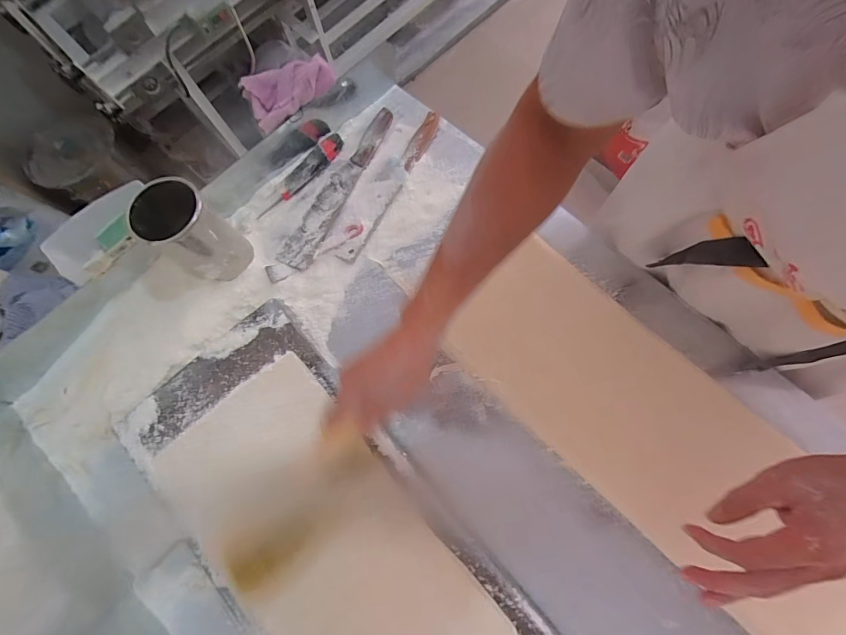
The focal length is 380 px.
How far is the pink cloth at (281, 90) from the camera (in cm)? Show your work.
Edge pixels: (251, 108), (332, 68)
Real span ≈ 13.4 cm
Span in pixels = √((332 − 251)² + (108 − 68)²) = 90 px
Distance from the camera = focal length × real span ÷ span in pixels = 380 × 13.4 ÷ 90 = 56.6 cm
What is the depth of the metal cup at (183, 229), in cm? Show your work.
Edge pixels: (142, 188), (234, 279)
Real span ≈ 18.1 cm
Span in pixels = √((234 − 142)² + (279 − 188)²) = 129 px
Distance from the camera = focal length × real span ÷ span in pixels = 380 × 18.1 ÷ 129 = 53.3 cm
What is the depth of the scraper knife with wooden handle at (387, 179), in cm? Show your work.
Edge pixels: (429, 112), (335, 256)
Real span ≈ 28.2 cm
Span in pixels = √((429 − 335)² + (256 − 112)²) = 172 px
Distance from the camera = focal length × real span ÷ span in pixels = 380 × 28.2 ÷ 172 = 62.3 cm
